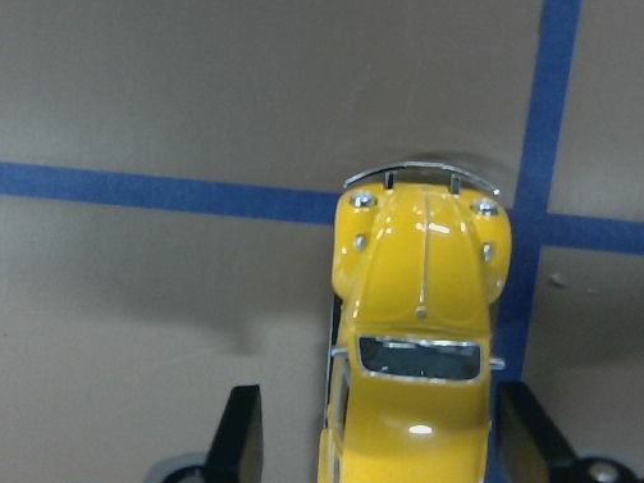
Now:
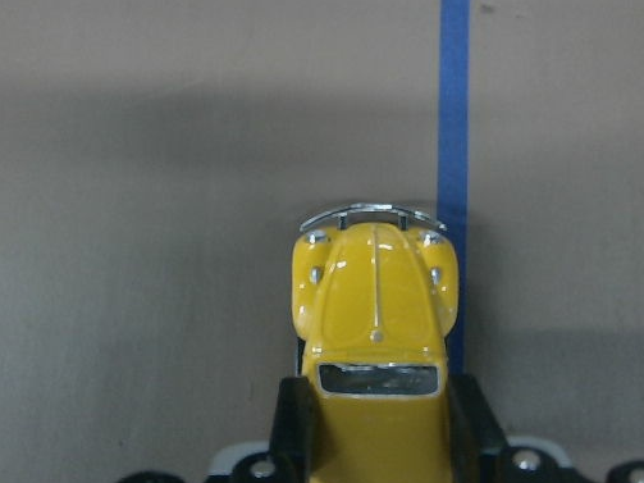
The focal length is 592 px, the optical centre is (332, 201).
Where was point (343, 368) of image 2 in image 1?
moved
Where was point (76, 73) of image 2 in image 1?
[94, 339]
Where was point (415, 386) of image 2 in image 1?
moved
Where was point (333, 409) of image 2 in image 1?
moved
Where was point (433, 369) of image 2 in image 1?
moved
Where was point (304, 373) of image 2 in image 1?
moved
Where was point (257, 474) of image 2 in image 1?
on the gripper
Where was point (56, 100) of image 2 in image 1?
[76, 367]
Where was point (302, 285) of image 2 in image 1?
moved
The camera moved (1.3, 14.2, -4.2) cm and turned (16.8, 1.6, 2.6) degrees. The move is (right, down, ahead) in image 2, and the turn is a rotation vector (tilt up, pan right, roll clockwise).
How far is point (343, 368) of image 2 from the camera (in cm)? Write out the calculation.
Match in image 1: it moved, so can't triangulate
Depth ≈ 14.8 cm
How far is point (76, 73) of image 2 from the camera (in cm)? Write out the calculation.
Match in image 1: (94, 339)
Lens distortion: small
Without the rotation = (94, 339) rotated by (-16.8, -1.6, -2.6) degrees = (54, 558)
Shift in y = 558 − 73 = 485 px
Pixels from centre = 558 − 201 = 357 px
Depth = (focal length × move down − pixels from centre × move ahead) / shift = (592 × 14.2 − 357 × (-4.2)) / 485 = (8406.4 − (-1499.4)) / 485 = 9905.8 / 485 = 20.4 cm
